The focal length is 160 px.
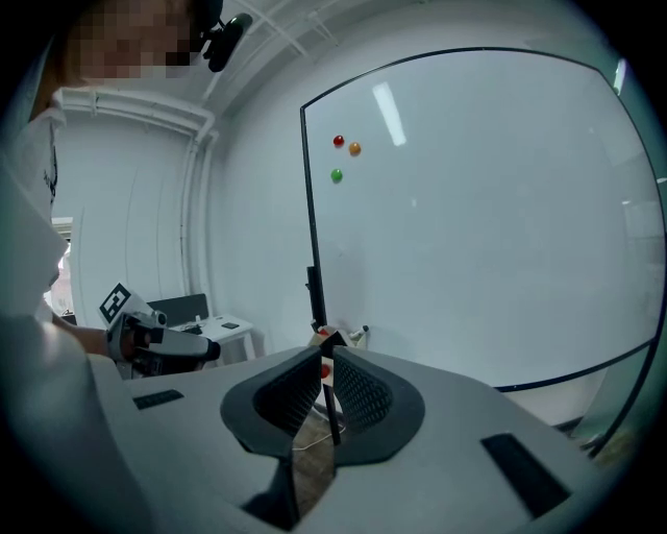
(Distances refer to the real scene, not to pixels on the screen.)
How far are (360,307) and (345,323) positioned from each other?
64 mm

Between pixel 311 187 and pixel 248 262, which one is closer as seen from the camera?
pixel 311 187

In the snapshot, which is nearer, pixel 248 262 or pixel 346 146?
pixel 346 146

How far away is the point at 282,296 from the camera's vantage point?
3.378 feet

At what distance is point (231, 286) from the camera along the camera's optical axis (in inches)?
57.57

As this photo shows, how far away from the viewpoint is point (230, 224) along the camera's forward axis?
142.0 centimetres

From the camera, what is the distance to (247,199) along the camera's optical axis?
1.232 m

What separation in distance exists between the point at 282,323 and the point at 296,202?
820 mm

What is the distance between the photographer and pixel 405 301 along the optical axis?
304mm

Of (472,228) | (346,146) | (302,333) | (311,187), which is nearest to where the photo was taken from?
(472,228)

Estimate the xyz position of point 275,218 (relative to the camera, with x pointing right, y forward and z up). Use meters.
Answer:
(-0.383, 1.024, 0.348)

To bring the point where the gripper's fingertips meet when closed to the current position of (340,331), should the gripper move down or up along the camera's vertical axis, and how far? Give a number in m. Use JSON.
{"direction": "down", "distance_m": 0.077}

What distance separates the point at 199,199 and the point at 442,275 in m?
2.098

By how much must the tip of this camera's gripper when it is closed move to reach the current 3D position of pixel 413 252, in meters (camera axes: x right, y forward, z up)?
(0.169, 0.184, 0.085)

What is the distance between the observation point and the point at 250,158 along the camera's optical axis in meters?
1.218

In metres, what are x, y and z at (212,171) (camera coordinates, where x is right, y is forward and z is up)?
(-1.436, 1.448, 1.176)

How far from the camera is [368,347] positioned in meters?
0.358

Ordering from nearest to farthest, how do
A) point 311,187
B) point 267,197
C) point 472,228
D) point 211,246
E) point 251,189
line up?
point 472,228
point 311,187
point 267,197
point 251,189
point 211,246

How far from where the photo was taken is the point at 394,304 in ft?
1.044

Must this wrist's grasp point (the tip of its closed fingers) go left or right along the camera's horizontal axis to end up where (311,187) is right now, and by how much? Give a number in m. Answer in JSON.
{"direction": "left", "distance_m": 0.050}

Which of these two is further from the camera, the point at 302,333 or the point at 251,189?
the point at 251,189

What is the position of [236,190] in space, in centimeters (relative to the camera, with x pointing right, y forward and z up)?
(-96.3, 135.6, 79.7)

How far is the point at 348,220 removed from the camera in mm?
363

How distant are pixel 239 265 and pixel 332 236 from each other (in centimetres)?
128.4

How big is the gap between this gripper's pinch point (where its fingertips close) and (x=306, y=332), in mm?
906

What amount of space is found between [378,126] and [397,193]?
0.187 m

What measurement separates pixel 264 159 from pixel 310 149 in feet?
3.327
